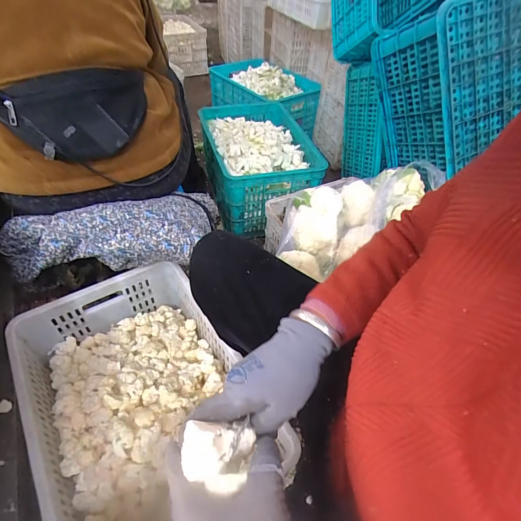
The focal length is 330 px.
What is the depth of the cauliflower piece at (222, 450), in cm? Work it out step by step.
Edges: (219, 422), (219, 495)
Real size: about 6.1 cm
Size in the image = 495 - 422 = 73 px
Depth = focal length * real size / size in the image = 330 * 6.1 / 73 = 27.6 cm
